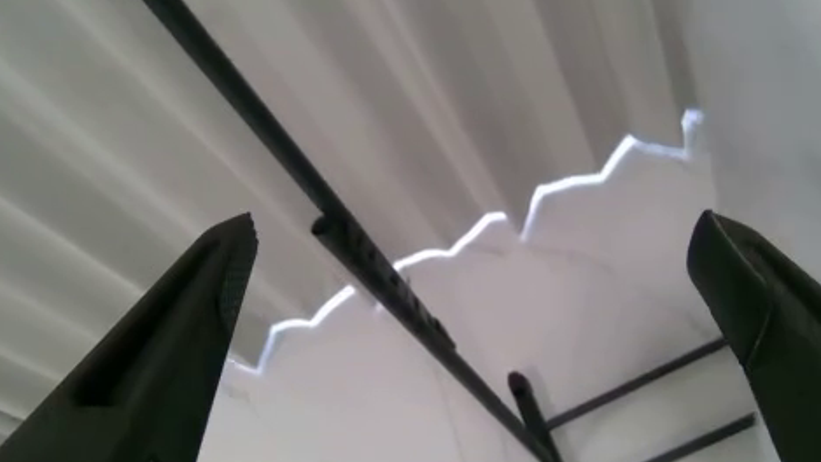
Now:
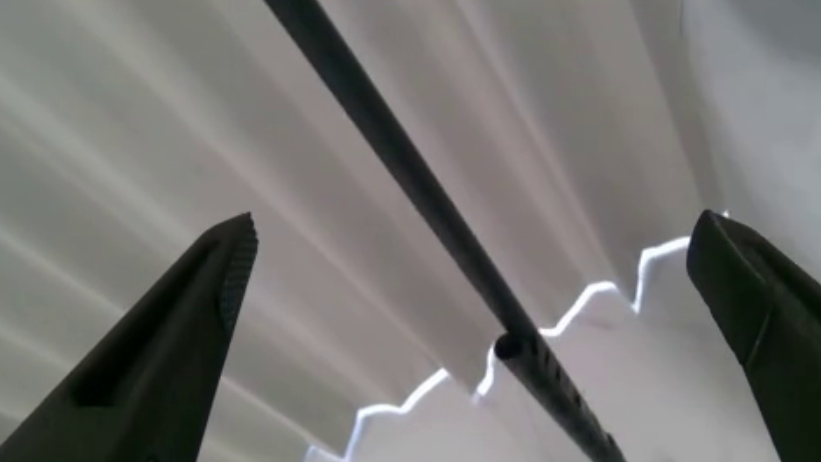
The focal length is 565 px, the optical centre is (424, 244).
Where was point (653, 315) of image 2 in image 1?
[540, 243]
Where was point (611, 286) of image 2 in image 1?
[502, 215]
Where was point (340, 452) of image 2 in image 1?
[253, 363]
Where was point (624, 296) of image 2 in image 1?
[512, 225]
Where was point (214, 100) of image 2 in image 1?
[113, 14]
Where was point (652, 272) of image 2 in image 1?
[542, 206]
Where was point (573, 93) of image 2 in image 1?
[467, 30]
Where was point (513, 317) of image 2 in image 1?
[327, 203]
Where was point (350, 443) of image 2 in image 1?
[263, 355]
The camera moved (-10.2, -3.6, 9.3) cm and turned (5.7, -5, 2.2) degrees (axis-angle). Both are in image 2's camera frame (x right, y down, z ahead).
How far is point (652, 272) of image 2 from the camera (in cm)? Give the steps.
Same point in image 1: (542, 206)
Lens distortion: small
With the camera's turn undone = (542, 206) rotated by (-5.7, 5, -2.2) degrees = (594, 257)
Shift in x = 594 − 652 = -58 px
Pixels from centre = 594 − 424 = 170 px
Depth = (focal length × move right − pixels from centre × move ahead) ÷ shift = (565 × (-10.2) − 170 × 9.3) ÷ (-58) = (-5763 − 1581) ÷ (-58) = -7344 ÷ (-58) = 126.6 cm
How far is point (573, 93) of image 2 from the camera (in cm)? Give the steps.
Same point in image 1: (467, 30)
Lens distortion: small
With the camera's turn undone = (467, 30) rotated by (-5.7, 5, -2.2) degrees = (508, 88)
Shift in x = 508 − 573 = -65 px
Pixels from centre = 508 − 424 = 84 px
Depth = (focal length × move right − pixels from centre × move ahead) ÷ shift = (565 × (-10.2) − 84 × 9.3) ÷ (-65) = (-5763 − 781.2) ÷ (-65) = -6544.2 ÷ (-65) = 100.7 cm
